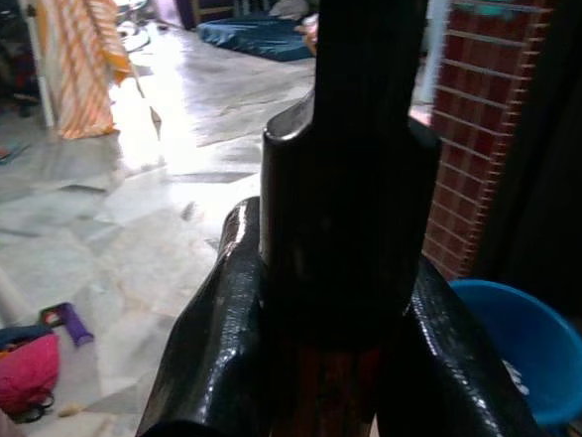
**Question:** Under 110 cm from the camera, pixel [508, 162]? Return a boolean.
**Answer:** True

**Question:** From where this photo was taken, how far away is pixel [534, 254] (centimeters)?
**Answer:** 88.8 cm.

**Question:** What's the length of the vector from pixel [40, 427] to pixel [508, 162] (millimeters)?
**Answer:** 1053 mm.

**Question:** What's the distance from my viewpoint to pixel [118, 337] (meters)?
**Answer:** 0.992 m.

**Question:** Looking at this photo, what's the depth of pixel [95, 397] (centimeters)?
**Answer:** 87.2 cm.

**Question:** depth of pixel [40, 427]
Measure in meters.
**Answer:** 0.828 m.

